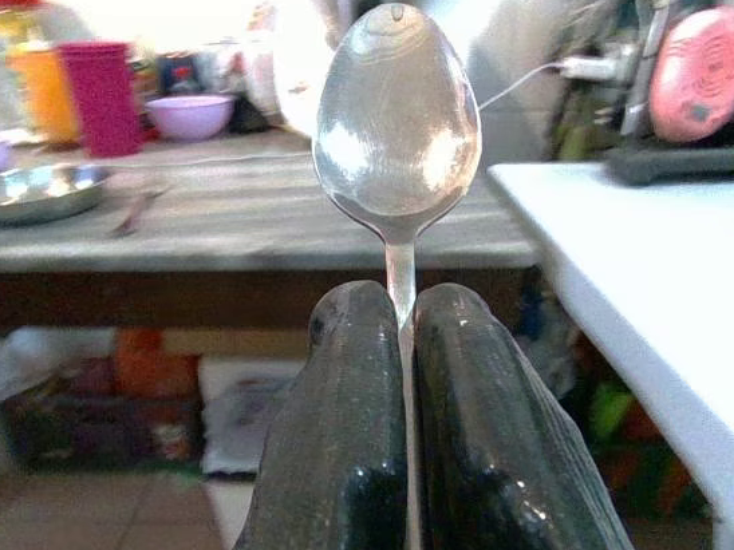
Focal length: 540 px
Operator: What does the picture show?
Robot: A gripper with two dark fingers holds a shiny metal spoon upright in a cluttered kitchen-like room.
Operator: Between the spot at (510, 14) and the point at (397, 122), which is further from where the shot was taken? Use a full sentence.
Robot: Between the point at (397, 122) and the spot at (510, 14), the greater distance from the camera belongs to the spot at (510, 14).
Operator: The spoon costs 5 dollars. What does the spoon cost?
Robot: 5 dollars
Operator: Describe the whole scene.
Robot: Two dark gripper fingers hold a metal spoon in front of a grey countertop. On the counter are a purple bowl, a magenta container and a shiny metal dish, with a white surface to the right. Various items are stored underneath, above a tiled floor.
Operator: From the camera, how far is the spot at (294, 225)? Use a full sentence.
Robot: The range from the camera to the spot at (294, 225) is 488 millimetres.
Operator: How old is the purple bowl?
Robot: Can't tell from the photo.
